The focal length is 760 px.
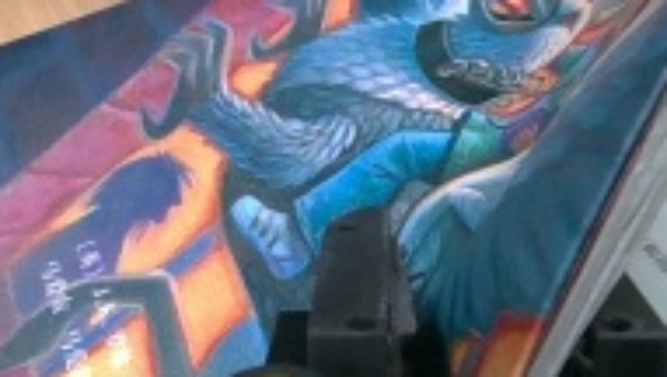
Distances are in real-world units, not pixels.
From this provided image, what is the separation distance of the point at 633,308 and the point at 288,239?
0.058m

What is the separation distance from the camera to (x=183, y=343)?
4.10 inches

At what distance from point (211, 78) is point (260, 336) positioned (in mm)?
77

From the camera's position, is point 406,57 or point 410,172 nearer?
point 410,172

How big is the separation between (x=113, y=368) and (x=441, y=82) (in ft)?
0.280

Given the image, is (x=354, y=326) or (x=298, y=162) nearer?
(x=354, y=326)

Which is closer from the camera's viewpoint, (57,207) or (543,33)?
(57,207)

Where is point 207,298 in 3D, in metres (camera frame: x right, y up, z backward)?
(-0.018, -0.016, -0.112)

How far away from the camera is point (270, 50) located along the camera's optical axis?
16.9 cm

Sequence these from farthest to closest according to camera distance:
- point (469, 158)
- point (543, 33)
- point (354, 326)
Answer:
point (543, 33)
point (469, 158)
point (354, 326)

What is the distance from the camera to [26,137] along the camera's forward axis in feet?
0.512

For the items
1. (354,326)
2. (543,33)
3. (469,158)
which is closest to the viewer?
(354,326)

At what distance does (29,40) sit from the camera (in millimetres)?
180

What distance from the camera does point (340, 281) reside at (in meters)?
0.084

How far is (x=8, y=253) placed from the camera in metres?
0.128

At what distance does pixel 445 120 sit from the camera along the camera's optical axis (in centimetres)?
14.1

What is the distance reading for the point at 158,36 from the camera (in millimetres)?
175

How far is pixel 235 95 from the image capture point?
159 millimetres

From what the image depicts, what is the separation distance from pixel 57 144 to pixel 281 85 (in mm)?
45

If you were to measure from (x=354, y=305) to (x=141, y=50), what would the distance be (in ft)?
0.371

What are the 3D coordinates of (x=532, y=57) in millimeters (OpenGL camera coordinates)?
(40, 26, -150)

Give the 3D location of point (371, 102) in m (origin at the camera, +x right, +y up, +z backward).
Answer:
(0.008, 0.017, -0.151)

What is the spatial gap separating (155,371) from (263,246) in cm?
2.8
